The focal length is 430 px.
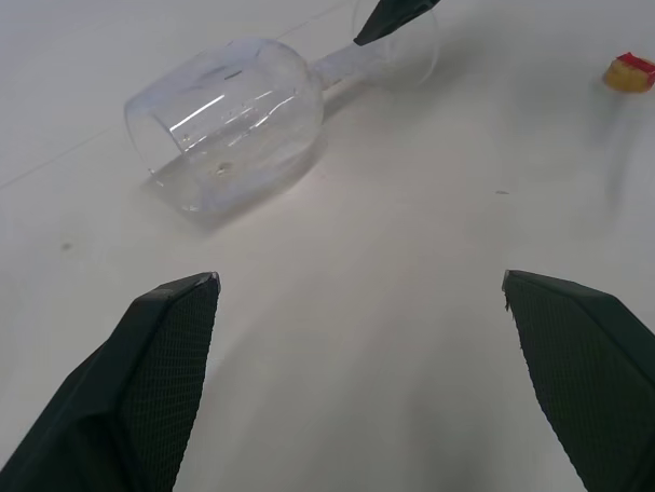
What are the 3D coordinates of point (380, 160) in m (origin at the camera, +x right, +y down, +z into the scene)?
(0.030, -0.048, 0.238)

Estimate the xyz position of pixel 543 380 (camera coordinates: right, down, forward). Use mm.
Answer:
(44, 28, 86)

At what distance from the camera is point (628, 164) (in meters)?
0.23

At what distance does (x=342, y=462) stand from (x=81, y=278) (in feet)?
0.47

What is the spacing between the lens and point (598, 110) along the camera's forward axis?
261 millimetres

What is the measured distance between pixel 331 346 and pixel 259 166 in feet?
0.39

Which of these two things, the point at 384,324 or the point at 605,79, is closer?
the point at 384,324

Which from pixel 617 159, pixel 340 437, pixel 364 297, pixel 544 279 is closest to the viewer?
pixel 544 279

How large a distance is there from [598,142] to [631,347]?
0.727 feet

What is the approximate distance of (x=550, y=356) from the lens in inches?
3.26

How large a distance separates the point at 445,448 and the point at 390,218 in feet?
0.37

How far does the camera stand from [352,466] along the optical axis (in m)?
0.13

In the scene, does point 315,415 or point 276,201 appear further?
point 276,201

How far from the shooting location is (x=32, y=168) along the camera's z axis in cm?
24.4

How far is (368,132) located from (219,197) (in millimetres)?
96

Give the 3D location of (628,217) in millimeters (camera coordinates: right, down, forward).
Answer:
(147, -14, 204)

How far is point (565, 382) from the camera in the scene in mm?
78

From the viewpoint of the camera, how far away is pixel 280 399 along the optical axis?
0.14 meters

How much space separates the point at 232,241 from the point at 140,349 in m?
0.14

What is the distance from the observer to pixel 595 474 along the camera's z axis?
7.0 centimetres

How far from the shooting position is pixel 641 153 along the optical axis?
0.769ft

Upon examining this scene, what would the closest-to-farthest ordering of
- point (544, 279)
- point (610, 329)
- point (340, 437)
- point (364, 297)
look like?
point (610, 329), point (544, 279), point (340, 437), point (364, 297)

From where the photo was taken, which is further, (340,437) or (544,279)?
(340,437)
